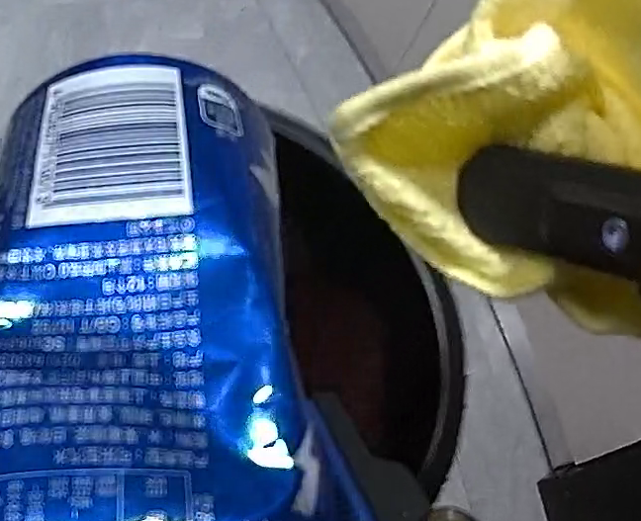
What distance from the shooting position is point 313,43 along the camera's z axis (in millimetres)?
1416

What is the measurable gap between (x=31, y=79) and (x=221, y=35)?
455 mm

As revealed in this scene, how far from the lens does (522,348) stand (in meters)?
1.137

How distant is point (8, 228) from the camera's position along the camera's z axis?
0.279 feet

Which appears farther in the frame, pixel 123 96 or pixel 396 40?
pixel 396 40

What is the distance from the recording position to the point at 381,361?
1.056 feet

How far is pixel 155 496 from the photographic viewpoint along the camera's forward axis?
0.220ft

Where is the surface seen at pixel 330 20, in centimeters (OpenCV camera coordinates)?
(5.3, -61.2, 148.9)

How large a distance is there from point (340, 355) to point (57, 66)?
102.9cm

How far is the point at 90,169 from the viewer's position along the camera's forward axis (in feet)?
0.299

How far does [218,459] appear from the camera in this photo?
7.2 cm

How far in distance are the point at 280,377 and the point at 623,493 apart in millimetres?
1002

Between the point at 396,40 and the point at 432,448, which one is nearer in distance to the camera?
the point at 432,448

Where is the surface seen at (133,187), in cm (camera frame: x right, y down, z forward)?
(-2.9, -1.1, 8.9)

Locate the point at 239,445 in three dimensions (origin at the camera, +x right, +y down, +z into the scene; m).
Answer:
(-0.009, 0.024, 0.075)

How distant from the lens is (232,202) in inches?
3.68

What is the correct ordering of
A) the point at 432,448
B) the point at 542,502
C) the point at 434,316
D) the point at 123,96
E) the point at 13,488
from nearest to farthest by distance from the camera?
1. the point at 13,488
2. the point at 123,96
3. the point at 432,448
4. the point at 434,316
5. the point at 542,502

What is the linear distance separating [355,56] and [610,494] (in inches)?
43.80

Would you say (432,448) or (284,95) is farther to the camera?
(284,95)

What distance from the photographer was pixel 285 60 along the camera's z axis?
53.01 inches

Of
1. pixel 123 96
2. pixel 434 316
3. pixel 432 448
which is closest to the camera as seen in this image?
pixel 123 96

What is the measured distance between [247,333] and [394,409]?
0.781 feet

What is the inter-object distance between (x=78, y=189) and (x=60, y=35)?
1.266 meters
